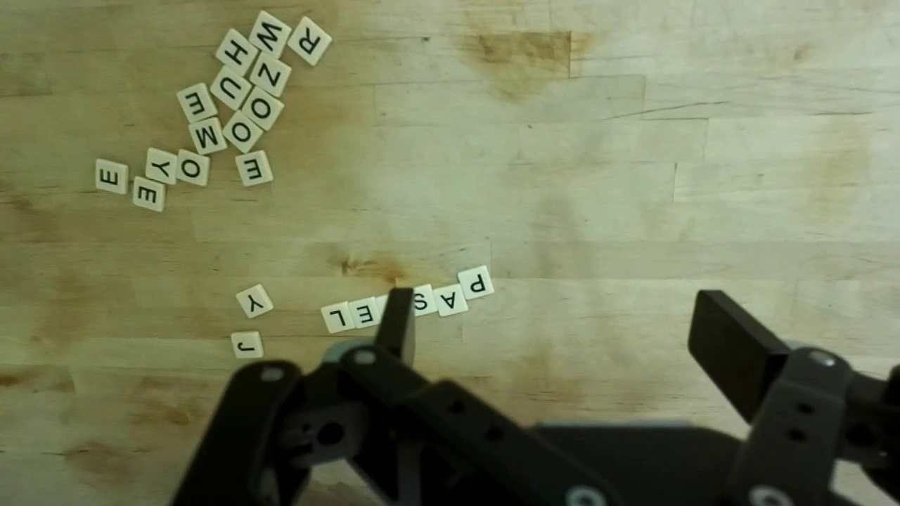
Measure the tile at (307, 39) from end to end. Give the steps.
Actual size: about 2.0 cm
Endpoints: (295, 30), (324, 53)
Size in pixels = sqrt((324 - 295)^2 + (53 - 30)^2) = 37 px
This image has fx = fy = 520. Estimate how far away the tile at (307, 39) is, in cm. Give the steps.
Depth = focal length * actual size / size in pixels = 520 * 2.0 / 37 = 28.1 cm
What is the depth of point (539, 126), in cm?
29.0
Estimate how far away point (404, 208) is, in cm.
31.3
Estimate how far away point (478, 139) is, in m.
0.295
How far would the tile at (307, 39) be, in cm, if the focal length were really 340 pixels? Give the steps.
Depth = focal length * actual size / size in pixels = 340 * 2.0 / 37 = 18.4 cm
